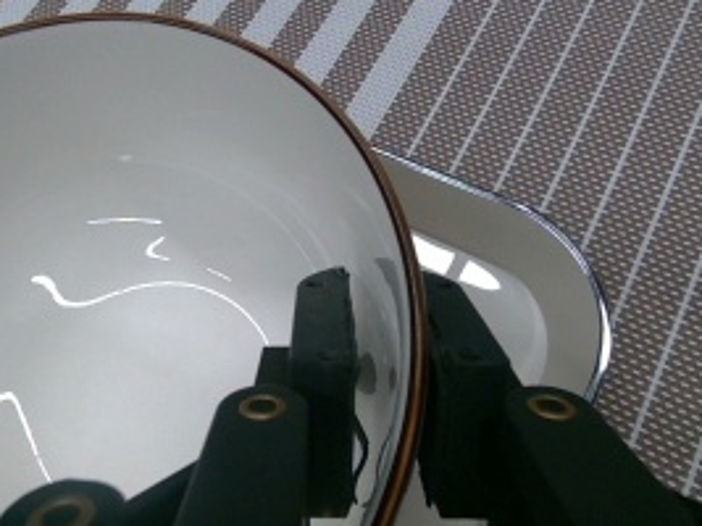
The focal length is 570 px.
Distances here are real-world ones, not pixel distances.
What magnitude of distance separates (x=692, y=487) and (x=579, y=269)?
0.169 feet

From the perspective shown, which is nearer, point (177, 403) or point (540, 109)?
point (177, 403)

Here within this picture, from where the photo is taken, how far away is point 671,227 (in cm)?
14.4

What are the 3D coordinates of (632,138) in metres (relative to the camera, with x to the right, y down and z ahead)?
(0.074, -0.033, 0.155)

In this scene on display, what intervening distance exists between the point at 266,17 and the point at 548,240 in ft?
0.39

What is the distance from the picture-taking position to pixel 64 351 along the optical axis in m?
0.13

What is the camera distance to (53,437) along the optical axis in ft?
0.40

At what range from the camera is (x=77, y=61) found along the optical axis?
0.283 feet

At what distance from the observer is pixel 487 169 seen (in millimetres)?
156

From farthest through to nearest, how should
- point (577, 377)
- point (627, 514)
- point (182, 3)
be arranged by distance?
1. point (182, 3)
2. point (577, 377)
3. point (627, 514)

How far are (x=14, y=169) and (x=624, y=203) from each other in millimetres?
138

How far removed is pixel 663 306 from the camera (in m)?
0.14

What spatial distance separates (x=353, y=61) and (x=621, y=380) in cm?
11.5

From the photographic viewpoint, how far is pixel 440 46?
174 millimetres

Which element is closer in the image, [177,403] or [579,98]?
[177,403]

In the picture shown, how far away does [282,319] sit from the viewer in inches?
4.99

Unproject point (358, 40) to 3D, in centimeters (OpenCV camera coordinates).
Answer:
(0.2, -6.8, 17.8)

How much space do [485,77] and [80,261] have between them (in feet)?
0.39

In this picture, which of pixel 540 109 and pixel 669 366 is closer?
pixel 669 366

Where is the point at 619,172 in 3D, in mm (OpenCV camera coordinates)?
(69, -23, 152)

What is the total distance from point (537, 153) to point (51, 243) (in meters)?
0.12

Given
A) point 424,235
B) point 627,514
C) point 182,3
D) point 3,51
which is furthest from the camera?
point 182,3

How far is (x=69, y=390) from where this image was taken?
0.418 ft
